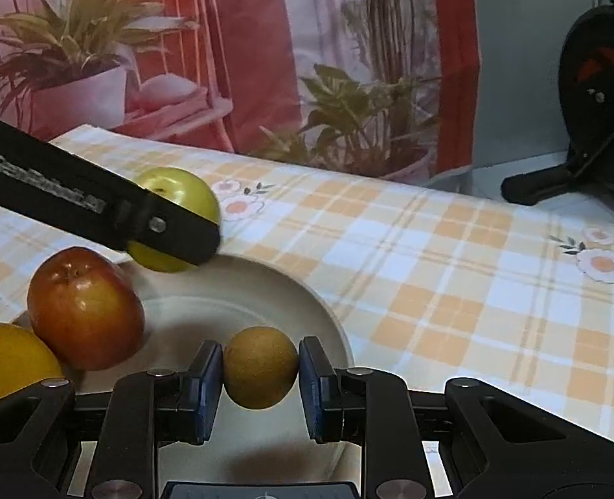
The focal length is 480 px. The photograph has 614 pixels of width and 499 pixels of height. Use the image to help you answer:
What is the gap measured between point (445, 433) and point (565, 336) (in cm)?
17.7

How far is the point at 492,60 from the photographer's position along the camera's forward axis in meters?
1.18

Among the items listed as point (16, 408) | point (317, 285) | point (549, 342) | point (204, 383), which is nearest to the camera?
point (16, 408)

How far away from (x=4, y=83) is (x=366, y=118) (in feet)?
1.94

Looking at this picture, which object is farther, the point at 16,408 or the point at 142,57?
the point at 142,57

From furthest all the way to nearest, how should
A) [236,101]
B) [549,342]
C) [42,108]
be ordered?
[236,101] > [42,108] > [549,342]

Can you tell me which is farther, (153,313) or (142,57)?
(142,57)

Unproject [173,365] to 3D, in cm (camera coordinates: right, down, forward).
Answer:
(-6.7, 5.9, 23.5)

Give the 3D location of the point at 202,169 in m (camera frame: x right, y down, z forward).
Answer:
(-0.096, -0.074, 0.434)

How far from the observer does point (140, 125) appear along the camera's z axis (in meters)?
0.67

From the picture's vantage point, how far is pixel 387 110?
832 millimetres

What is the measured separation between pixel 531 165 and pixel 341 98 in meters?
0.83

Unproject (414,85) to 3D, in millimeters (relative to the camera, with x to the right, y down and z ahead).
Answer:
(200, -295, 827)

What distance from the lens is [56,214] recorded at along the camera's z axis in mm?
113

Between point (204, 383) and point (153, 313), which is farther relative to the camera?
point (153, 313)

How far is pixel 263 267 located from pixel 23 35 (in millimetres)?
535

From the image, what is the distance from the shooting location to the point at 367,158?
2.839 feet

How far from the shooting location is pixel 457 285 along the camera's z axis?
0.27 meters

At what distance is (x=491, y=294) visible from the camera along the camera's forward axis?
0.26 meters

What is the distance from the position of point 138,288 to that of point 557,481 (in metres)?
0.25

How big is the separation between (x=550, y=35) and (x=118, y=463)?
148.0 cm

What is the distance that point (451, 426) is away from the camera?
0.09 metres

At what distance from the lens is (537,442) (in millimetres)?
66
